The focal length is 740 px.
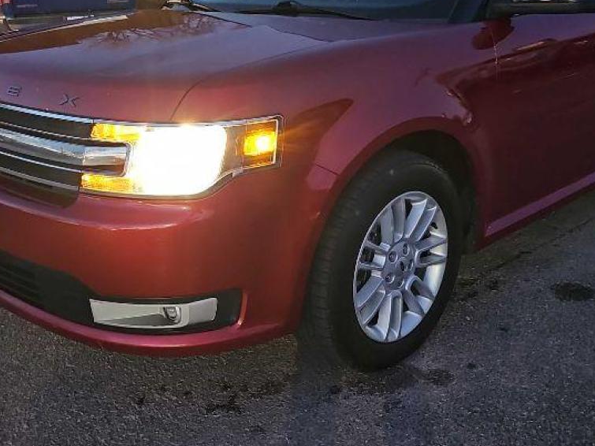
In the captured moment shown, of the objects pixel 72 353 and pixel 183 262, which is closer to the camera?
pixel 183 262

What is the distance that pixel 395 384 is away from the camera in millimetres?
2786

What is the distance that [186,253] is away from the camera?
2.19 meters

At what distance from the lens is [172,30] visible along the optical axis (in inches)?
117

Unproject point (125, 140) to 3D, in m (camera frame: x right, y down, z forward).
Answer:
(-0.51, -0.25, 2.19)

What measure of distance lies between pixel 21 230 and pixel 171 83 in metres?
0.69

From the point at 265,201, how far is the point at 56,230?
65cm

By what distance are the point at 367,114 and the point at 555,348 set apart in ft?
4.24

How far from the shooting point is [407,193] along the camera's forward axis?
273 cm

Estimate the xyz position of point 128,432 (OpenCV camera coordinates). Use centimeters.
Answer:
(-57, 71, 252)

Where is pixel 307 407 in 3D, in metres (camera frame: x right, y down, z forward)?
(0.04, 0.66, 2.65)

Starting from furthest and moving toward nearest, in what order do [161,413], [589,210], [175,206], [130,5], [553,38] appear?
1. [130,5]
2. [589,210]
3. [553,38]
4. [161,413]
5. [175,206]

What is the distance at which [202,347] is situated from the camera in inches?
92.2

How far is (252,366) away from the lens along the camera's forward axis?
2914 mm

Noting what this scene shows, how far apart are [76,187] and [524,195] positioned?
200cm

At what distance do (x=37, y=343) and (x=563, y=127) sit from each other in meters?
2.51

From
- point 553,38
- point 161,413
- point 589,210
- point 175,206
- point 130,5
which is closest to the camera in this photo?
point 175,206

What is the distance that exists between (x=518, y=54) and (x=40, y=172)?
196cm

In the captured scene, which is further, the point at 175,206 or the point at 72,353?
the point at 72,353

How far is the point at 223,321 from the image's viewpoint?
7.75 feet

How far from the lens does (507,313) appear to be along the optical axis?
3.29 meters

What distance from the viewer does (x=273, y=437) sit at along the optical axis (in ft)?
8.17
